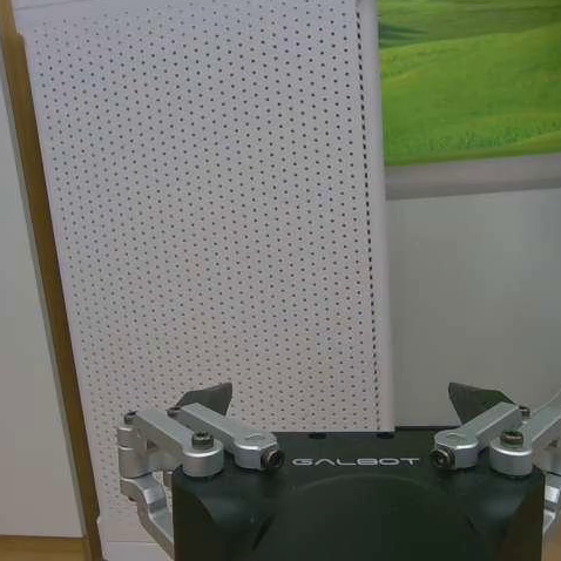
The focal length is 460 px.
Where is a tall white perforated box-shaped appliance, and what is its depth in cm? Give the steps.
Pixel: (211, 232)
Edges: (59, 260), (382, 203)
Size in pixels = sqrt((382 - 59)^2 + (260 - 203)^2) = 328 px
Actual size ≈ 53.7 cm
Depth = focal length * actual size / size in pixels = 460 * 53.7 / 328 = 75.3 cm
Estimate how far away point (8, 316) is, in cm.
82.4
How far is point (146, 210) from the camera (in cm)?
72.6
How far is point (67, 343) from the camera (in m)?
0.853
